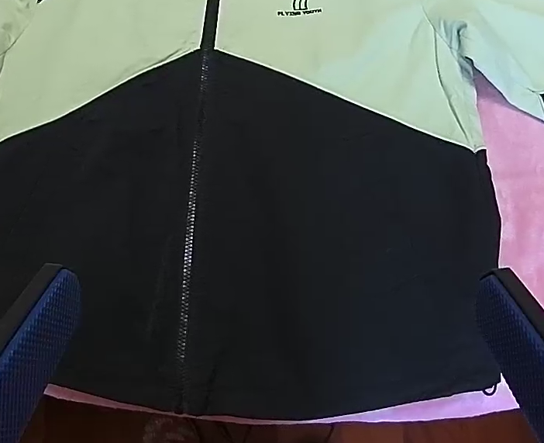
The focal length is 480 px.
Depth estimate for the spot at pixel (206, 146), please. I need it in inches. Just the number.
18.1

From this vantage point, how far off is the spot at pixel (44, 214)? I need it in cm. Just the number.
45.1

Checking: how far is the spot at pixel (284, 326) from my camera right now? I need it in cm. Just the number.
41.0

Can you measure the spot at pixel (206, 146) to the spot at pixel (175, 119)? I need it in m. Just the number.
0.047

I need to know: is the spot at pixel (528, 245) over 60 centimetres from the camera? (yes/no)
No.

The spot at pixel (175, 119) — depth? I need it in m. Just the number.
0.471

